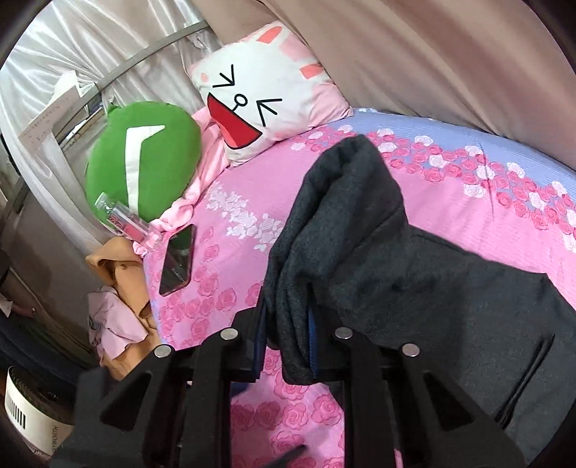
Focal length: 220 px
1. At what distance from the camera does the spot at x=384, y=127 appear?
approx. 40.6 cm
2. What's the distance to the spot at x=414, y=256 from the camera position?
approx. 20.4 cm
3. please estimate depth for the spot at x=415, y=160
approx. 30.8 cm
4. How far is the spot at x=118, y=318 from me, looking through this camera?
approx. 50.7 cm
5. Tell me the distance between the camera and the spot at x=339, y=56.
approx. 37.5 cm
6. So is the spot at x=209, y=105 further from the camera than 30 cm, would you say? Reply YES or NO.
YES
7. How far from the spot at x=384, y=127 is the spot at x=209, y=105?
approx. 43.8 cm
